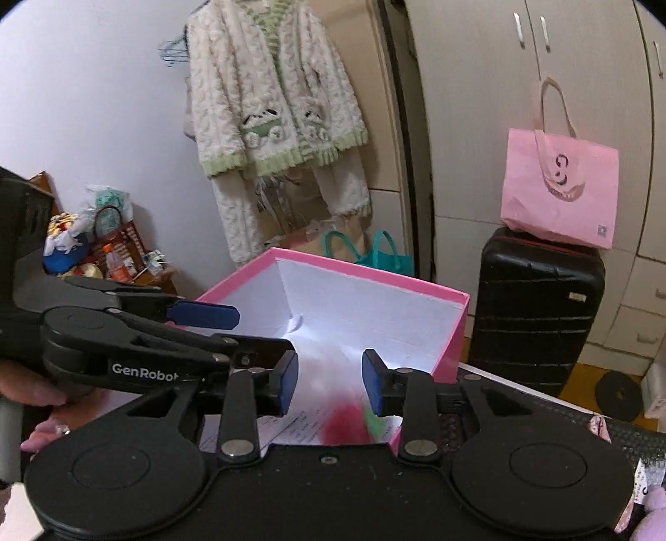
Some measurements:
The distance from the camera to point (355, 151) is 107 cm.
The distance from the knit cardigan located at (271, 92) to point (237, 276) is 72 cm.
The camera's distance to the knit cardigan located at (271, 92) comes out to 75 cm.
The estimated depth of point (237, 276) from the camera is 29 cm.
